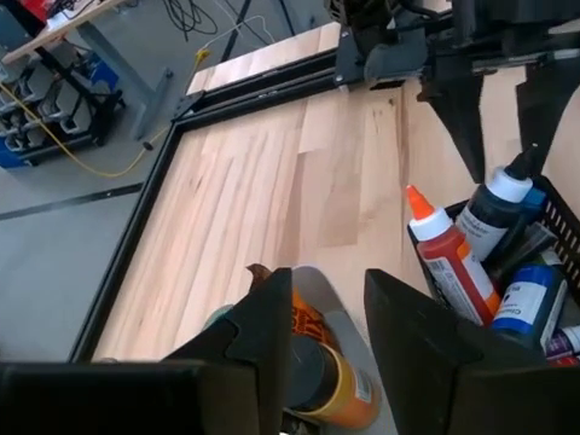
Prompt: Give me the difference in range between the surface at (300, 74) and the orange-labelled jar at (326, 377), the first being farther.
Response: That's about 387 millimeters.

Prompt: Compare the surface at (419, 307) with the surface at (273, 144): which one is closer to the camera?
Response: It looks like the surface at (419, 307) is nearer.

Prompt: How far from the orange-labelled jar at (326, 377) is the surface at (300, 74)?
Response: roughly 507 millimeters

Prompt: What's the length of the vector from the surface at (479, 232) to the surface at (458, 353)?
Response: Somewhere around 250 millimeters.

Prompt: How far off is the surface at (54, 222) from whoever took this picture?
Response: About 2565 millimeters.

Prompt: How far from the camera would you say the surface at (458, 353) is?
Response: 61 millimeters.

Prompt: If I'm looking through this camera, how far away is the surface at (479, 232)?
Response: Estimated at 284 millimeters.

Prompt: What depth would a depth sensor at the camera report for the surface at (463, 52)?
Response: 251 millimeters.

